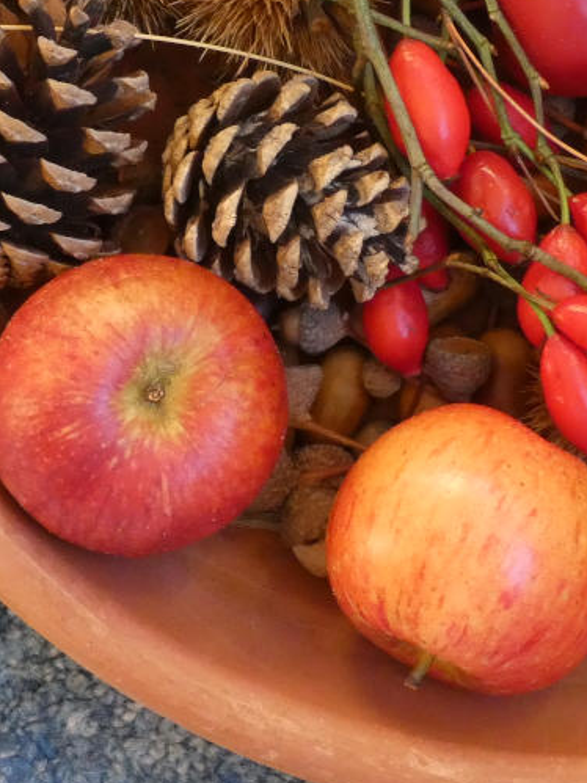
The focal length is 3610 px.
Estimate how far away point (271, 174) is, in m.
0.728
